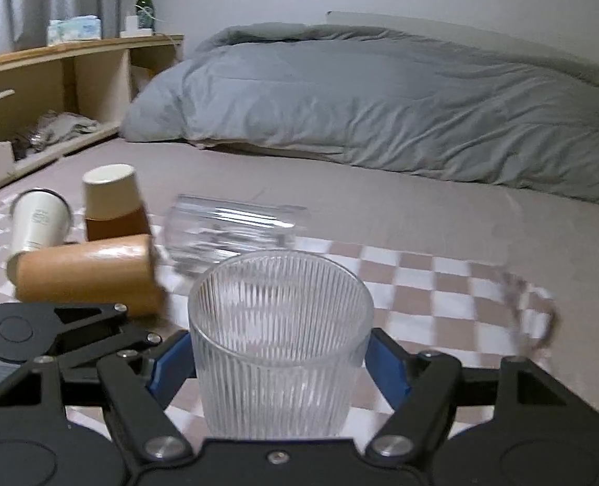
<question>What's the camera's distance to the point at 59,151?</question>
<answer>About 0.869m</answer>
<question>Which has the lower depth value, the point at 260,71 or the point at 156,184?</question>
<answer>The point at 156,184</answer>
<question>What is the depth value of the point at 406,81?</question>
<answer>About 0.947m</answer>
<question>Between the point at 406,81 and the point at 528,7, what's the distance?</question>
<answer>About 0.597m</answer>
<question>Along the viewing direction, how far away is the point at 528,7?</question>
<answer>About 0.952m</answer>
<question>Distance of the point at 135,111 from the lens?</question>
<answer>About 1.000m</answer>
